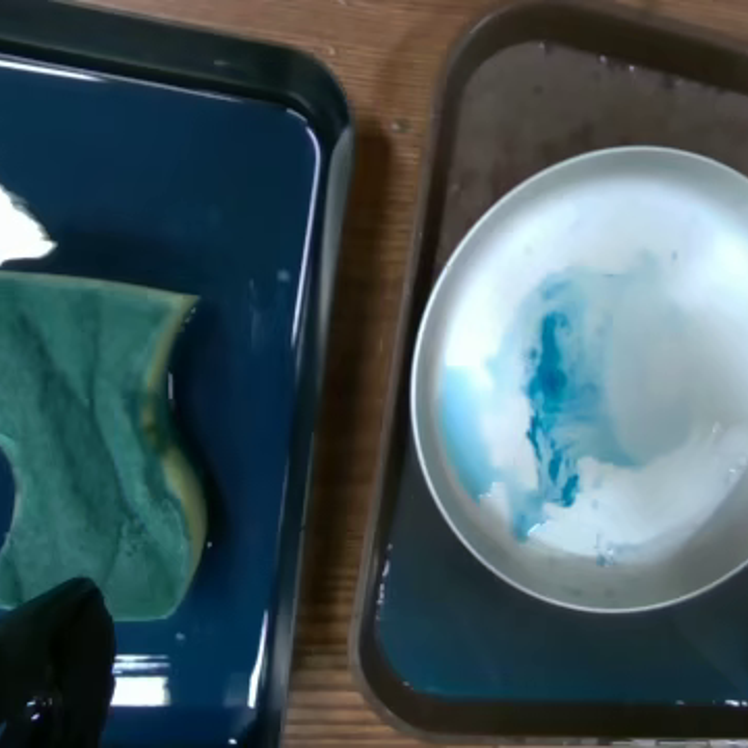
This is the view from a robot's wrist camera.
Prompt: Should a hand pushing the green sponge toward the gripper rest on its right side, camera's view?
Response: No.

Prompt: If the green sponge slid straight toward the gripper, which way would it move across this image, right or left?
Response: Right.

